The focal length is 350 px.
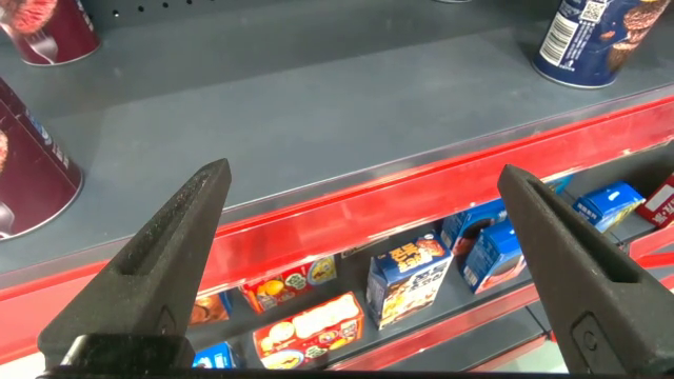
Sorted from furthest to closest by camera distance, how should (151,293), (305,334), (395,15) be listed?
(305,334), (395,15), (151,293)

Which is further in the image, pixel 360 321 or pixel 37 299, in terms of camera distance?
pixel 360 321

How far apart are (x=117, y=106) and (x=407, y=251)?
371 millimetres

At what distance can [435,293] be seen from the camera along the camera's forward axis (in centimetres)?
53.8

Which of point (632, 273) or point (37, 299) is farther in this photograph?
point (37, 299)

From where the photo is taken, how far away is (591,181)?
77.8 cm

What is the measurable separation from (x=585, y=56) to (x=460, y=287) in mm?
428

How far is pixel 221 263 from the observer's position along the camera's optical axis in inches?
8.11

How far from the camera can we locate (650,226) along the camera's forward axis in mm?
701

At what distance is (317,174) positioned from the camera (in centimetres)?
22.2

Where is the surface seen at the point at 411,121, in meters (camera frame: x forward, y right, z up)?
(0.257, 0.055, 0.054)

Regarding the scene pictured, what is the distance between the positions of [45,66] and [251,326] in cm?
43.4

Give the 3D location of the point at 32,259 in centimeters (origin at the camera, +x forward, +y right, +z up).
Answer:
(18.3, -16.6, -3.5)

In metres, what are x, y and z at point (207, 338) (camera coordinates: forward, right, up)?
(0.544, -0.207, -0.230)

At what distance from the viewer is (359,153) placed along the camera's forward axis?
0.235m

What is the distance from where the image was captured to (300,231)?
0.708 ft

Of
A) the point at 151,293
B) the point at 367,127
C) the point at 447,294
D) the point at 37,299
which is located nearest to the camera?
the point at 151,293

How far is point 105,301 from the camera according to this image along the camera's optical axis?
7.2 centimetres

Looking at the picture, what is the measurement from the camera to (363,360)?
54.0 cm

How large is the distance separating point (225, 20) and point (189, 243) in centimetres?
35.5

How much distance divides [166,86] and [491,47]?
303 mm

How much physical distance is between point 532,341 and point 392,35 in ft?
2.181

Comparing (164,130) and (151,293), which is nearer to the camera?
(151,293)
